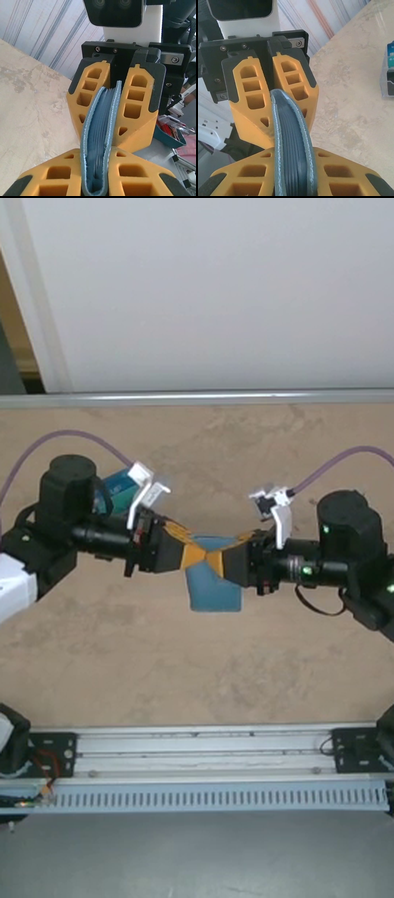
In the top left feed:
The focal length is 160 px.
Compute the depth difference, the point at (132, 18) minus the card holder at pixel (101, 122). 3.1 centimetres.
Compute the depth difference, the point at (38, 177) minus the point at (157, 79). -5.1 centimetres.
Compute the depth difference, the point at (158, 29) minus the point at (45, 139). -27.4 centimetres.
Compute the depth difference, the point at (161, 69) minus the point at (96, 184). 5.0 centimetres.
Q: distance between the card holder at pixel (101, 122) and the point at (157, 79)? 5.5 centimetres.
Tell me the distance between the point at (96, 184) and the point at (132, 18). 10.9 centimetres.
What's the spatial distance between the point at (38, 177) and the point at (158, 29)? 13.5 centimetres.
